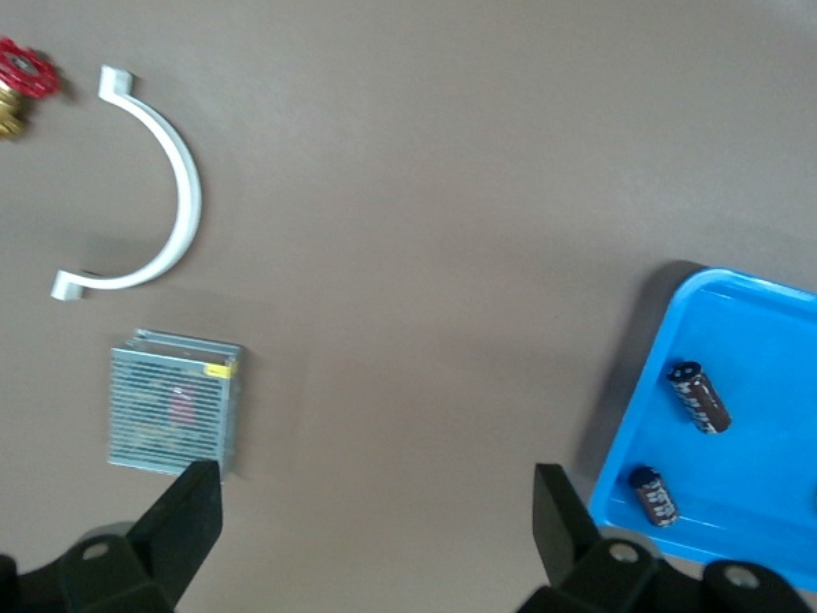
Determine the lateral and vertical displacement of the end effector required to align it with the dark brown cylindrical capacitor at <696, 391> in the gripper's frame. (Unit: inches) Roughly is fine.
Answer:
10in right and 2in down
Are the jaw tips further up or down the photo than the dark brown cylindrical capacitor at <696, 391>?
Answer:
down
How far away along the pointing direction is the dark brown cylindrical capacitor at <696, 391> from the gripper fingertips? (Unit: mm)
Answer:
282mm
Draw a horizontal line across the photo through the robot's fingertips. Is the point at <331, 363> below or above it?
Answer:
above
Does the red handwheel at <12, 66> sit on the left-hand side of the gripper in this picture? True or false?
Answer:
true
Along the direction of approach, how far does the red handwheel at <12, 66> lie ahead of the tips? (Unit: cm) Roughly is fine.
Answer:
25cm
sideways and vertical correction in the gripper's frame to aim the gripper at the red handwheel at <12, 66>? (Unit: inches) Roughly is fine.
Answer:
11in left and 8in up
